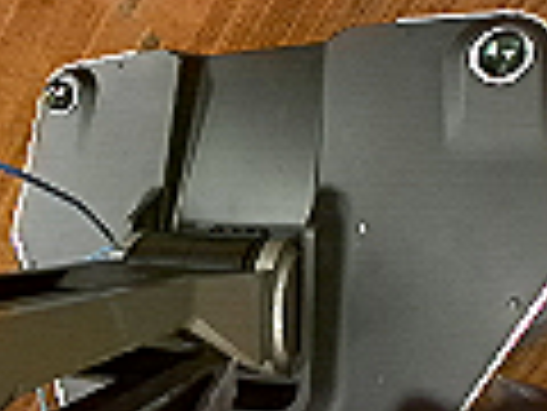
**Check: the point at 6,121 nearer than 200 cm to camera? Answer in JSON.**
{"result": true}

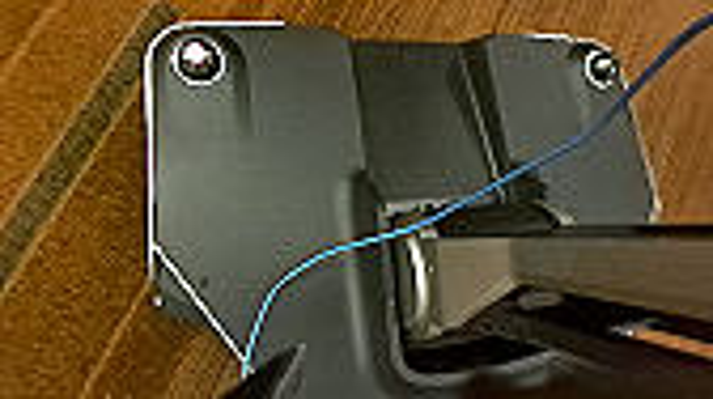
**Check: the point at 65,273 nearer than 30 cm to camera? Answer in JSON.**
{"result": false}

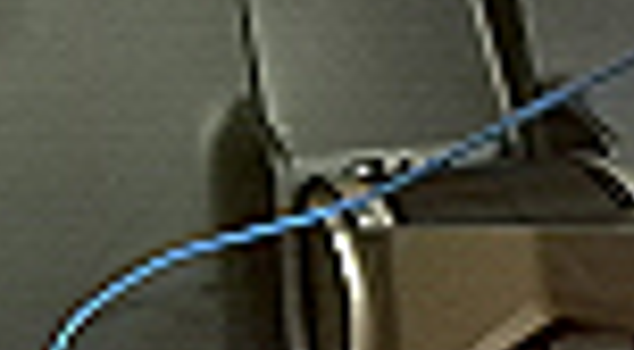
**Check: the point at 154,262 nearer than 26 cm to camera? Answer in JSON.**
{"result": false}

